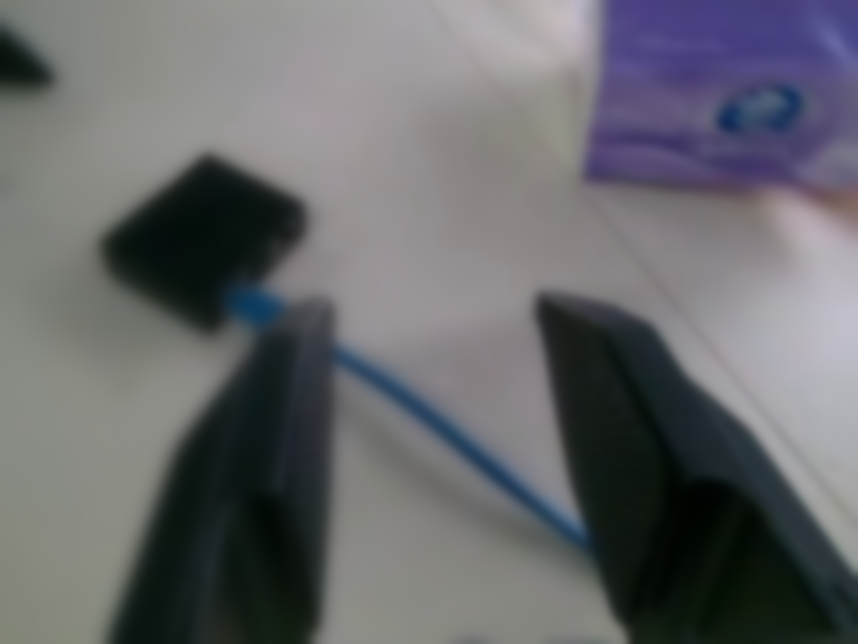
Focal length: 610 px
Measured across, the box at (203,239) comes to six centimetres.
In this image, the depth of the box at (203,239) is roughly twenty centimetres.
